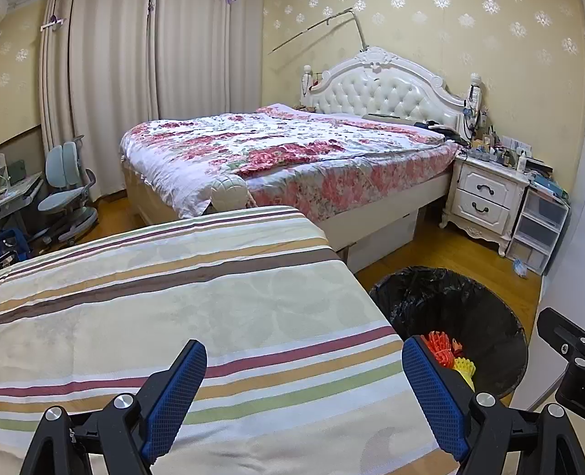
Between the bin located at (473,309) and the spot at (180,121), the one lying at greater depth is the spot at (180,121).
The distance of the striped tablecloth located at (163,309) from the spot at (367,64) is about 260.4 cm.
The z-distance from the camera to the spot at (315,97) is 269.1 cm.
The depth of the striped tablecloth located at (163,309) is 26.4 cm.
